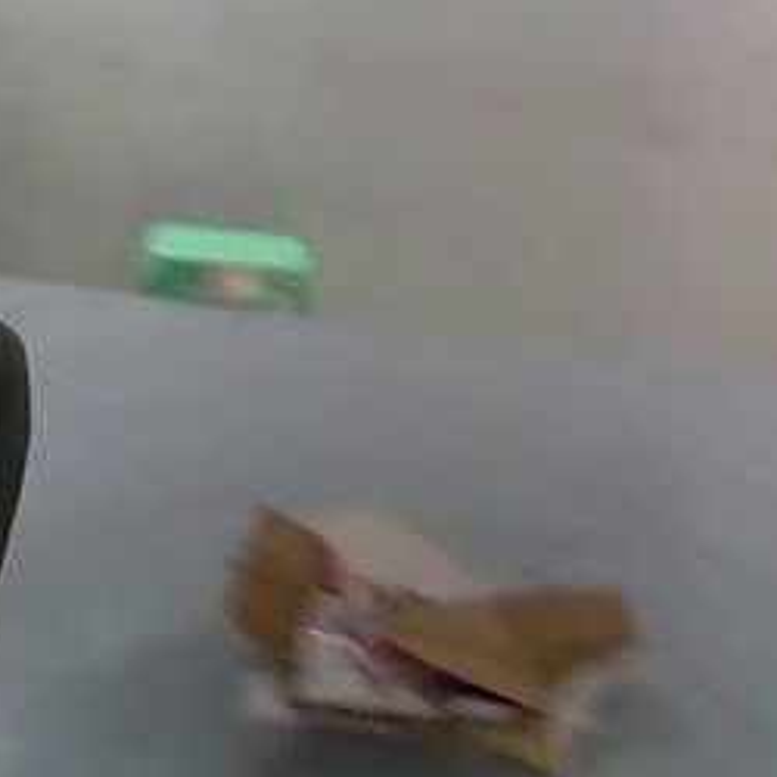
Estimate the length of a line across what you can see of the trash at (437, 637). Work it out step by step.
Actual size ≈ 14.3 cm
Edge pixels: (230, 596), (608, 672)
Size in the image = √((608 − 230)² + (672 − 596)²) = 386 px
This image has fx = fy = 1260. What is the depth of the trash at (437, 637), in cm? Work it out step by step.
Distance from the camera = focal length × actual size ÷ size in the image = 1260 × 14.3 ÷ 386 = 46.7 cm
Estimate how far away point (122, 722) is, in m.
0.430
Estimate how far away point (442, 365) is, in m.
0.914
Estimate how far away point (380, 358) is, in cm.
91.4
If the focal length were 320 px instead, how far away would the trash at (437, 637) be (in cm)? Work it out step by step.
Distance from the camera = focal length × actual size ÷ size in the image = 320 × 14.3 ÷ 386 = 11.9 cm
